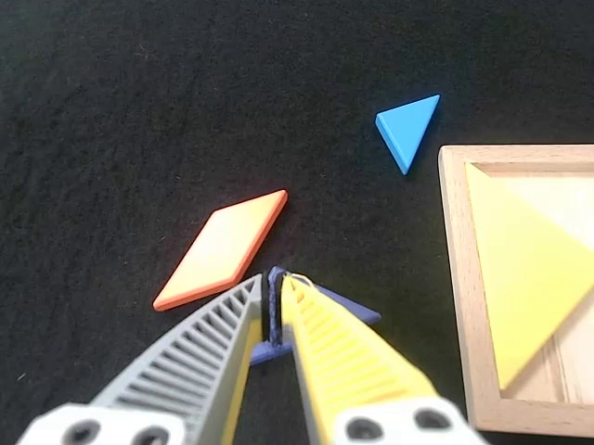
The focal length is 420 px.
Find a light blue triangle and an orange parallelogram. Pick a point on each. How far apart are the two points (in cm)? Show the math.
Light blue triangle: pixel (408, 128), depth ≈ 20.4 cm
Orange parallelogram: pixel (223, 246), depth ≈ 18.6 cm
Offset across the image ≈ 10.3 cm
Depth offset = 20.4 - 18.6 = 1.8 cm
Total distance = √(offset across the image² + depth offset²) = √(10.3² + 1.8²) = 10.5 cm
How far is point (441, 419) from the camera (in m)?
0.08
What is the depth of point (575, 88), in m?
0.21
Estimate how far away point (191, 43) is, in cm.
25.2
